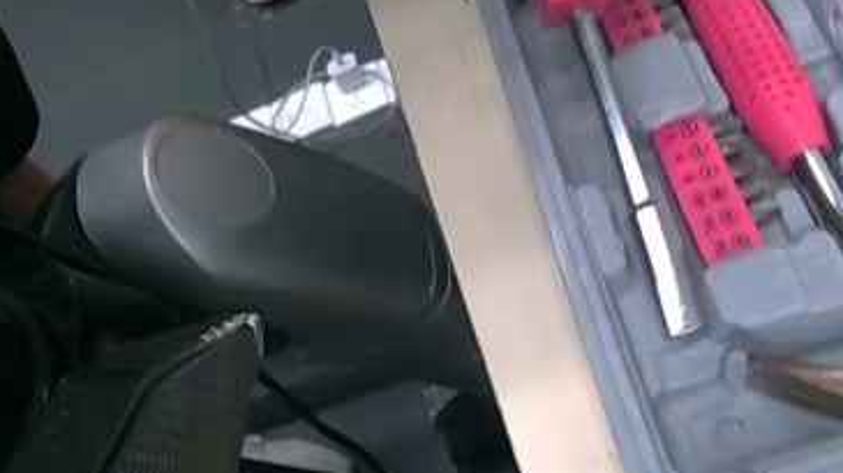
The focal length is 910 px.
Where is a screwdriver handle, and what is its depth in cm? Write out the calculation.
Location: (749, 54)
Edge pixels: (708, 54), (775, 19)
Span in the image = sqrt((775 - 708)^2 + (54 - 19)^2) = 76 px
Real span: about 2.2 cm
Depth = focal length * real span / span in the image = 910 * 2.2 / 76 = 26.3 cm
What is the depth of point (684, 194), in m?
0.246
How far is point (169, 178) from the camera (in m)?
0.374
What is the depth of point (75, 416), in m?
0.072
